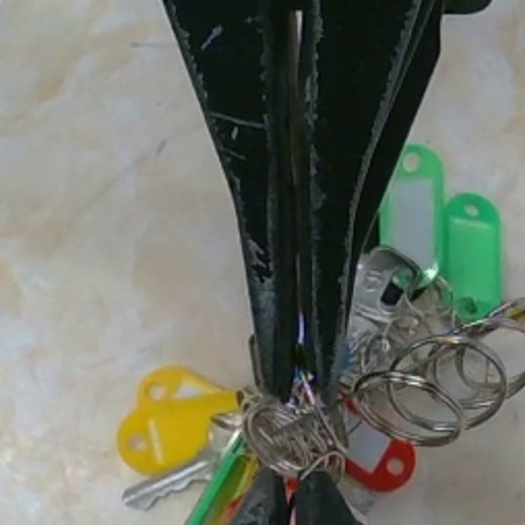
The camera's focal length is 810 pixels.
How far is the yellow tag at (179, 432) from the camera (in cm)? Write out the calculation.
Actual span: about 2.1 cm
Edge pixels: (174, 397), (184, 461)
Span in the image = sqrt((184 - 174)^2 + (461 - 397)^2) = 65 px
Distance = focal length * actual span / span in the image = 810 * 2.1 / 65 = 26.2 cm
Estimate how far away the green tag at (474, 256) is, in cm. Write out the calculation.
Actual span: about 2.2 cm
Edge pixels: (441, 256), (501, 256)
Span in the image = 501 - 441 = 60 px
Distance = focal length * actual span / span in the image = 810 * 2.2 / 60 = 29.7 cm
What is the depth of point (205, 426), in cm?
26.4
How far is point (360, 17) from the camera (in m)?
0.11
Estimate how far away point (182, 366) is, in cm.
27.1
